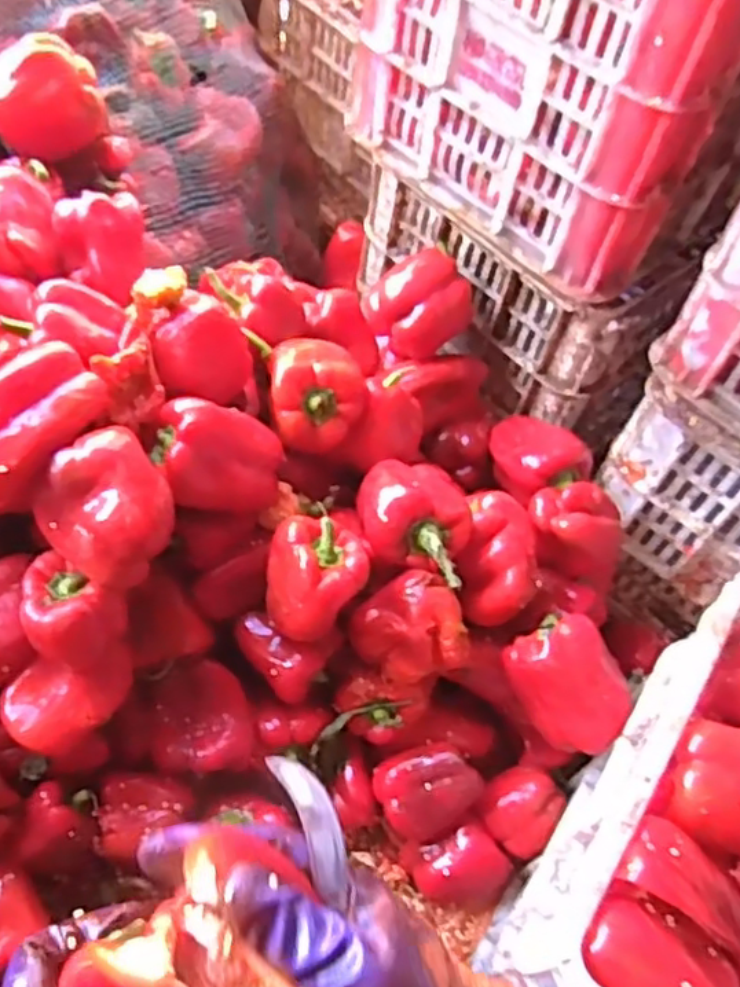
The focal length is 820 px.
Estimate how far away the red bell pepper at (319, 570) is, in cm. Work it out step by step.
Edge pixels: (318, 515), (318, 643)
Real span ≈ 10.5 cm
Span in pixels = 643 - 515 = 128 px
Distance = focal length × real span / span in pixels = 820 × 10.5 / 128 = 67.3 cm
